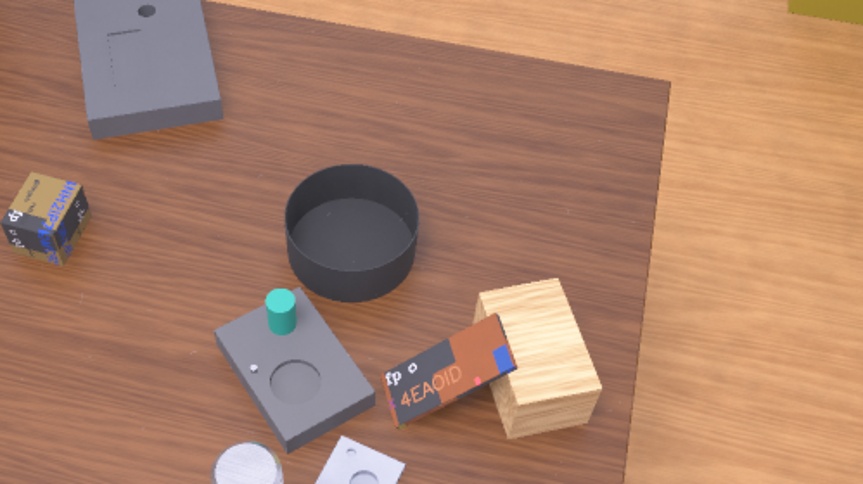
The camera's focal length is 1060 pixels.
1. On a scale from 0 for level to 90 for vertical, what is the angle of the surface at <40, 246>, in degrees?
Approximately 90 deg.
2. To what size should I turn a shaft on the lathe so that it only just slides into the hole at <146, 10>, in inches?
Approximately 0.8 inches.
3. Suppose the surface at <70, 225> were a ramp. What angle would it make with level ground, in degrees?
Approximately 89 deg.
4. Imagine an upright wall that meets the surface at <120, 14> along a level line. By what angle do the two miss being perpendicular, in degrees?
Approximately 0 deg.
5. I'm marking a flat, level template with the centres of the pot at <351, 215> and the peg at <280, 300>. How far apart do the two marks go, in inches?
Approximately 4.8 inches.
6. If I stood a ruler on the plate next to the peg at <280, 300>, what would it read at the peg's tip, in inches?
Approximately 1.5 inches.
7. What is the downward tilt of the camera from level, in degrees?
Approximately 54 deg.
